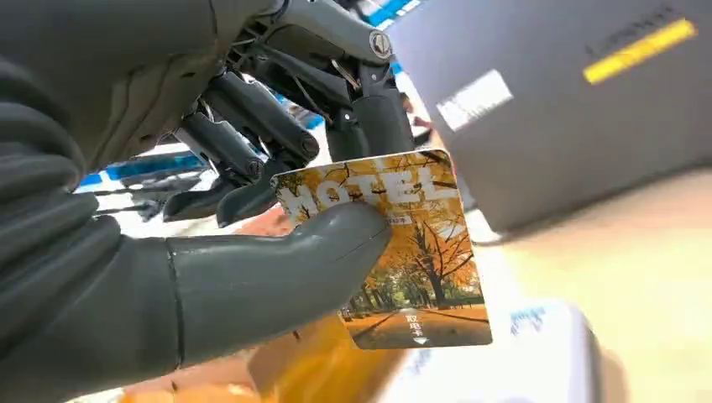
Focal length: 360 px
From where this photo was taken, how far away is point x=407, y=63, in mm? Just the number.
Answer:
360
